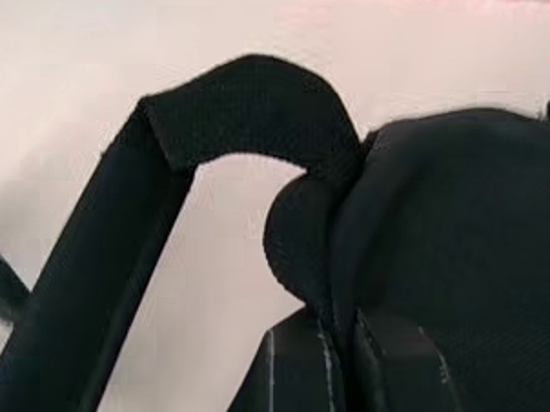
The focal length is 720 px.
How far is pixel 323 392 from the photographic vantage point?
0.233 ft

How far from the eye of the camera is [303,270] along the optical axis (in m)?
0.100

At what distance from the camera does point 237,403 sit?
7.5cm

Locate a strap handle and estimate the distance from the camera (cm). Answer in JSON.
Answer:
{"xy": [90, 380], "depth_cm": 11.6}

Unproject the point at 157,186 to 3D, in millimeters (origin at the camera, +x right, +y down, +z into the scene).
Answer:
(-21, -3, 125)

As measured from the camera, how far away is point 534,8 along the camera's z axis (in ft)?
1.302

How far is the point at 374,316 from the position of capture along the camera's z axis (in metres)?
0.086

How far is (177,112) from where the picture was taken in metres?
0.125

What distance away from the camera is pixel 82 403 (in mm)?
115

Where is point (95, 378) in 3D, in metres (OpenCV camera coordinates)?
(-0.030, 0.029, 0.117)

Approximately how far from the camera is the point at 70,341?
0.116 m
